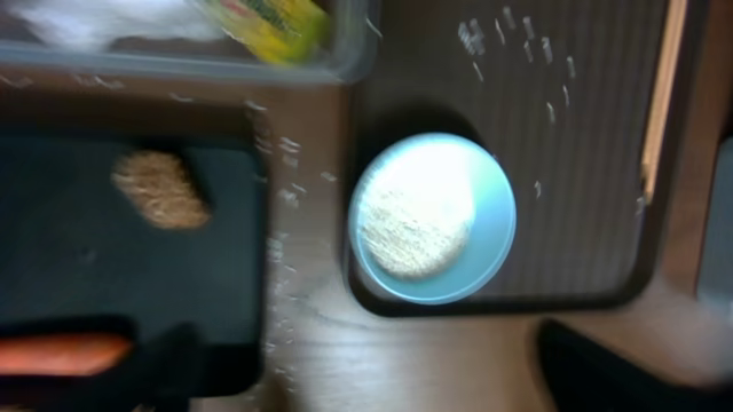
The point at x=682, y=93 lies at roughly 33.3cm from the camera.
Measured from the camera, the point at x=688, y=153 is 34.8cm away.
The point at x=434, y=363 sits 34.0cm from the camera.
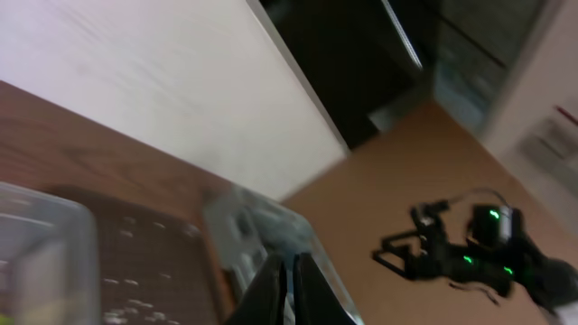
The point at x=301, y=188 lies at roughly 125.8cm from the camera.
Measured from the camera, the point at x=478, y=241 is 47.2cm away.
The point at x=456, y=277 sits 45.1cm from the camera.
